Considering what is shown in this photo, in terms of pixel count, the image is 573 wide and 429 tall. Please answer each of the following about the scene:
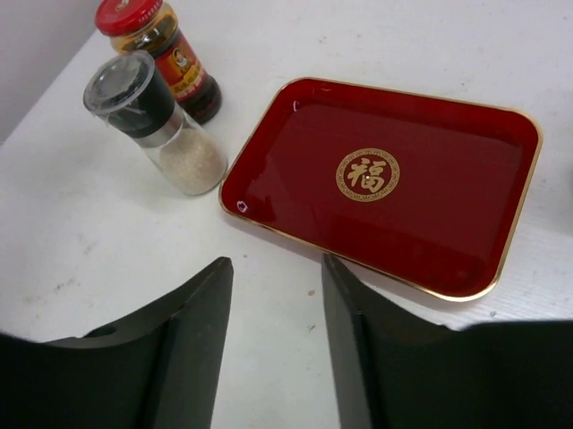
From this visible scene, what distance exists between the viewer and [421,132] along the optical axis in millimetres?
316

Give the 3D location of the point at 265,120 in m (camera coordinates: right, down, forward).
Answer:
(-0.023, -0.098, 0.355)

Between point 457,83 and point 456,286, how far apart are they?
197 millimetres

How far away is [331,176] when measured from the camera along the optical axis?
0.324 meters

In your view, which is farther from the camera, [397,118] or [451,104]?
[397,118]

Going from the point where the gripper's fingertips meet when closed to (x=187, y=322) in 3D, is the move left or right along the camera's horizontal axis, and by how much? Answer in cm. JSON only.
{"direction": "left", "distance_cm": 2.0}

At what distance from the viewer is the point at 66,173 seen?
17.48 inches

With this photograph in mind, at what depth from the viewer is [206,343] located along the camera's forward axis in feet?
0.345

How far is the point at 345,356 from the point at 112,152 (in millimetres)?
430

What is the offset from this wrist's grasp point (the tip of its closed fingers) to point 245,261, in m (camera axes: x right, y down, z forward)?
(-0.033, 0.020, 0.164)

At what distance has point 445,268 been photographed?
0.260m

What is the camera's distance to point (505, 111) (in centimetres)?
28.0

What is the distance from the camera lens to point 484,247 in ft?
0.848

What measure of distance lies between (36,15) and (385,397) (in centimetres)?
75.8

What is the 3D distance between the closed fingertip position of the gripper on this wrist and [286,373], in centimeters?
15.0

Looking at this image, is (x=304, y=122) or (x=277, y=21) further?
(x=277, y=21)

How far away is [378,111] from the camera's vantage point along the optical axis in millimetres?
339

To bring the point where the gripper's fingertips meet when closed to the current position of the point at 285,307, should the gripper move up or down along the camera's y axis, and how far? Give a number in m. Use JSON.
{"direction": "down", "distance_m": 0.054}

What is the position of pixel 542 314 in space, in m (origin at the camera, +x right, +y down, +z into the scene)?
(0.169, 0.064, 0.231)

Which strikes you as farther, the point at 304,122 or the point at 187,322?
the point at 304,122

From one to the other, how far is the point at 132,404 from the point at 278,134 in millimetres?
324

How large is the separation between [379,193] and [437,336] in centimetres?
24.4

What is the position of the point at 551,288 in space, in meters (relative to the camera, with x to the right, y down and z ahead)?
(0.179, 0.048, 0.236)

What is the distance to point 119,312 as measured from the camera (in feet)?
1.079

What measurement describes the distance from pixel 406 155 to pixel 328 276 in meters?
0.216

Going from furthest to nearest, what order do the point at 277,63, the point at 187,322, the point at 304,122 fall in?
the point at 277,63, the point at 304,122, the point at 187,322

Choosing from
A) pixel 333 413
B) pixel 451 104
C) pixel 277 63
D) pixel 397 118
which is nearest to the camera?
pixel 333 413
